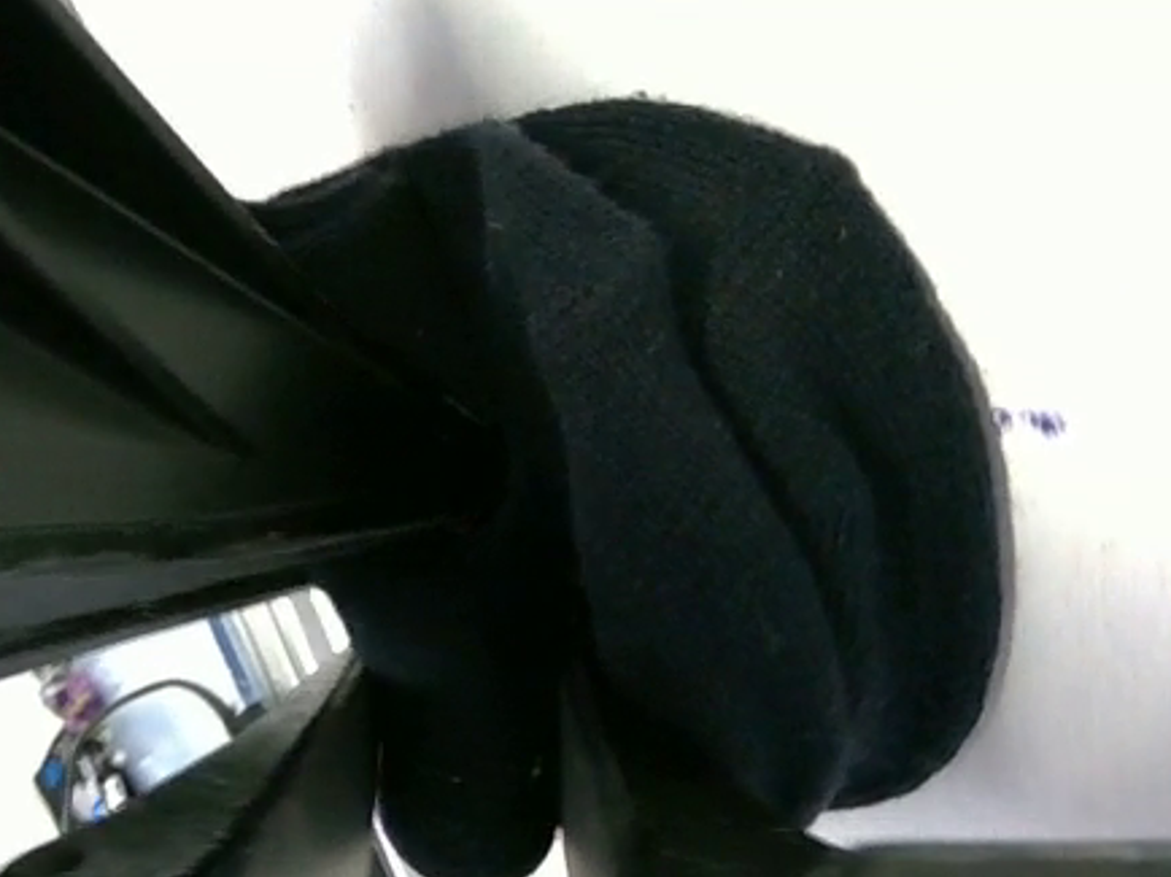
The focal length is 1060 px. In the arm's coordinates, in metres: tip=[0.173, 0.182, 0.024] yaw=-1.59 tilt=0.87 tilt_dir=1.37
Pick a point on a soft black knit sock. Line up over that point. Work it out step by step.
Soft black knit sock: at (708, 349)
Going straight down, the gripper lands at: (567, 598)
Gap right in the picture ≈ 0.029 m
Gap up in the picture ≈ 0.063 m
Picture right, in the arm's axes = (cos(yaw), sin(yaw)) = (cos(-1.59), sin(-1.59)) = (-0.019, -1.000)
Picture up, in the arm's axes = (-sin(yaw), cos(yaw)) = (1.000, -0.019)
Move = gap right × picture right + gap up × picture up = 0.029 × (-0.019, -1.000) + 0.063 × (1.000, -0.019) = (0.062, -0.030) m
New position = tip + move = (0.173, 0.182) + (0.062, -0.030) = (0.235, 0.152) m
Distance to move = √(0.062² + (-0.030)²) = 0.069 m
Lined up already (within 0.02 m)? 0.069 ≥ 0.02, so no
